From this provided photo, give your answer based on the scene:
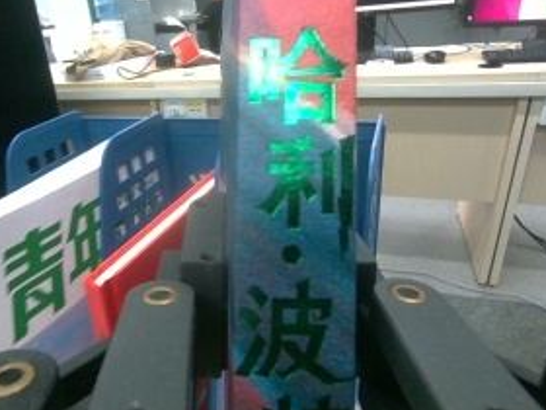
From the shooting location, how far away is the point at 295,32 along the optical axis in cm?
6.7

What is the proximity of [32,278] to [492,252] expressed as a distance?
1.602 m

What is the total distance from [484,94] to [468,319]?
0.702 meters

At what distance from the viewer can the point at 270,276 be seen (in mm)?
68

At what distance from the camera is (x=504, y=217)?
1.483m

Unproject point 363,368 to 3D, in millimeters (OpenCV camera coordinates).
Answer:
(16, 29, 80)

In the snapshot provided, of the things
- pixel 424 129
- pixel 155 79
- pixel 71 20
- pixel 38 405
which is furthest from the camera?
pixel 71 20

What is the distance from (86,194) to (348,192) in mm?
223

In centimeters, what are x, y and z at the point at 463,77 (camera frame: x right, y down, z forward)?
(55.8, -38.0, 132.8)

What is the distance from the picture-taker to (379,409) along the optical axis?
75 millimetres

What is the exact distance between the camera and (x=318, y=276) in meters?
0.069

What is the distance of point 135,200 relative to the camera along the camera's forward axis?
30.2cm

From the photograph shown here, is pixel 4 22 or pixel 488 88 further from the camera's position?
pixel 488 88

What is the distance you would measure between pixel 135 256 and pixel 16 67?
1285mm

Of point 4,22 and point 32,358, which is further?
point 4,22

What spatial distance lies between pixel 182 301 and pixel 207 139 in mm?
269

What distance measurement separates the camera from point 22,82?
3.917 ft

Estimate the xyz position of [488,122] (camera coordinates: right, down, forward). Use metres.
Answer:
(0.639, -0.250, 1.354)

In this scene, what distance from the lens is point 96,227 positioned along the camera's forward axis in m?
0.262

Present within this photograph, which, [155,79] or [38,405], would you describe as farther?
[155,79]

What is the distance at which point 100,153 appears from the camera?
285 millimetres

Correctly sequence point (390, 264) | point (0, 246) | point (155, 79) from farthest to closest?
point (390, 264)
point (155, 79)
point (0, 246)

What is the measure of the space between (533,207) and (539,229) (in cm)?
19.7
